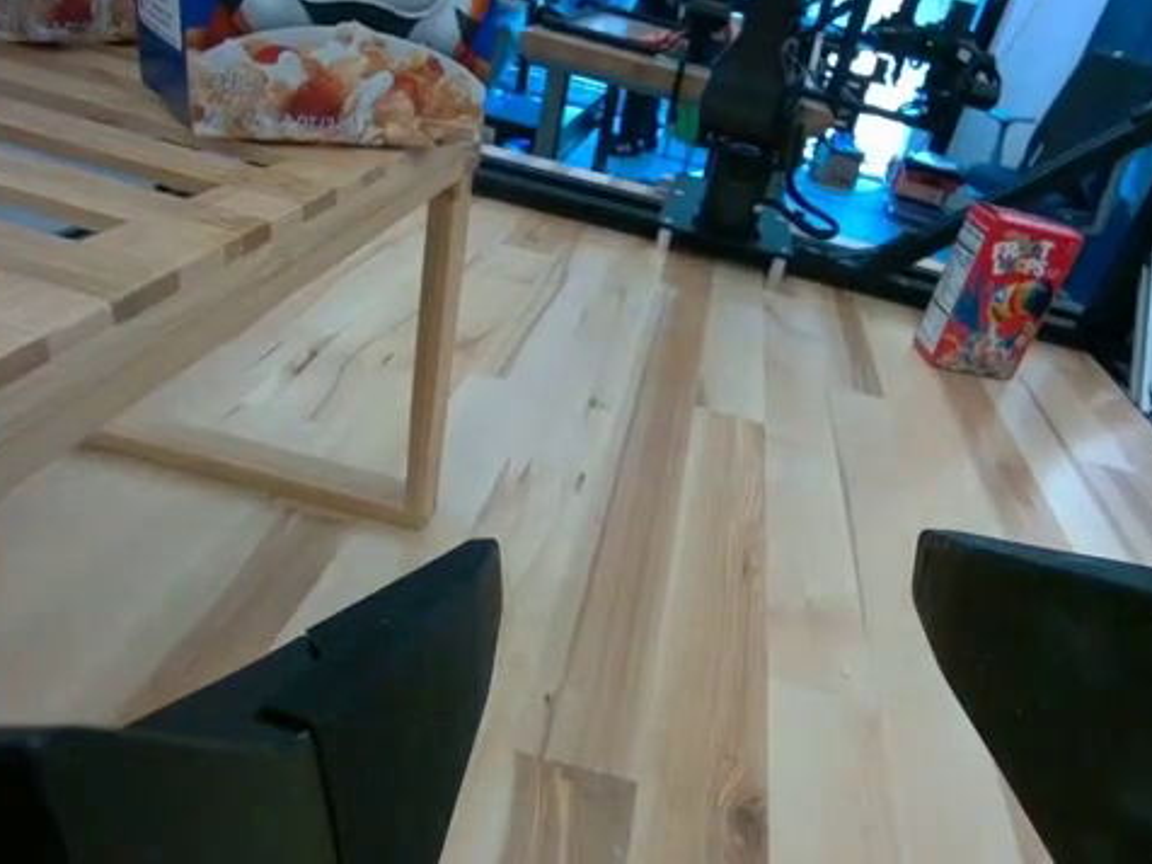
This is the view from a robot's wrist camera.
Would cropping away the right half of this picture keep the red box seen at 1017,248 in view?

no

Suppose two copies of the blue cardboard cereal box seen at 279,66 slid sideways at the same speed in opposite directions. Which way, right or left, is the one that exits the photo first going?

left

